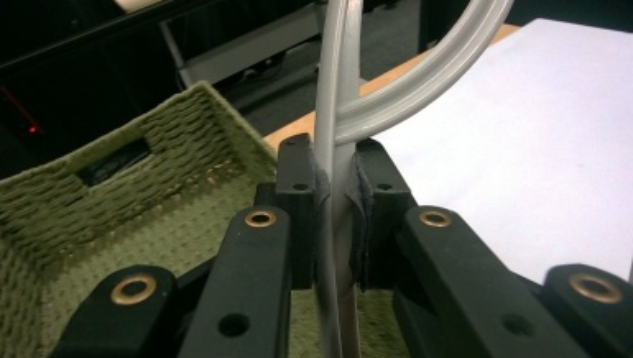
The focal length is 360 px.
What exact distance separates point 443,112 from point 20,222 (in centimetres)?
49.3

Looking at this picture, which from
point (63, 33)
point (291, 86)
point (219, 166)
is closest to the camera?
point (219, 166)

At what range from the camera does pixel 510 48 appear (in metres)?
0.544

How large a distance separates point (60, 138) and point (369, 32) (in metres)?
1.739

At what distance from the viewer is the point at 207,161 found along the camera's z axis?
0.429 metres

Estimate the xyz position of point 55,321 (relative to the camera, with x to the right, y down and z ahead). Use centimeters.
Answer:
(-25.0, 13.6, 32.8)

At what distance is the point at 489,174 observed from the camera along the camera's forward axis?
0.366 metres

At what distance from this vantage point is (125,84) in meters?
1.343

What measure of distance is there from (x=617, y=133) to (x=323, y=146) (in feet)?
1.364

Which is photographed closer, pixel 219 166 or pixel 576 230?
pixel 576 230

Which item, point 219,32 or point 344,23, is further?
point 219,32

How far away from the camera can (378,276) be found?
0.293 feet

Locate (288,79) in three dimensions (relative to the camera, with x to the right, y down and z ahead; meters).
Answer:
(-0.158, -0.558, 1.991)

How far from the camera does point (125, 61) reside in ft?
4.405

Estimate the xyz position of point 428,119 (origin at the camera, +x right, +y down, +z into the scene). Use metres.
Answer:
(0.141, -0.076, 0.454)

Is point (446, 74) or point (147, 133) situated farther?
point (147, 133)

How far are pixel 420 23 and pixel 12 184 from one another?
4.704ft

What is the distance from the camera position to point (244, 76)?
2.036 meters

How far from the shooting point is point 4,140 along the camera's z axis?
108.9cm

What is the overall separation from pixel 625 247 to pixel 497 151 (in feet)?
0.461

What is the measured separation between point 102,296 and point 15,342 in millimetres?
332

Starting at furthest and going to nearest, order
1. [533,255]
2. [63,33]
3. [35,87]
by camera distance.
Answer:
[35,87]
[63,33]
[533,255]

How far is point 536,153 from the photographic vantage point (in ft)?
1.233
